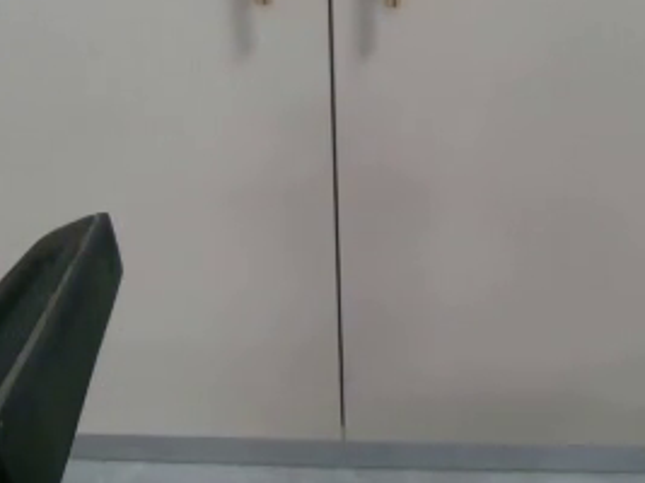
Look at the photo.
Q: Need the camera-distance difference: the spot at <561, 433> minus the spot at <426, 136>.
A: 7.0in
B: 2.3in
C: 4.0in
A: A: 7.0in
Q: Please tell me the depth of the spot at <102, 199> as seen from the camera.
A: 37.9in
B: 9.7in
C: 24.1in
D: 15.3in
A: C: 24.1in
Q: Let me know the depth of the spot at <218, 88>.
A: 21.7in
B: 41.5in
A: A: 21.7in
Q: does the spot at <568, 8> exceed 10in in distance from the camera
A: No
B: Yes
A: B: Yes
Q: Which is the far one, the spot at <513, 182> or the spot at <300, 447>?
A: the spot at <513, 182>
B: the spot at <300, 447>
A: B: the spot at <300, 447>
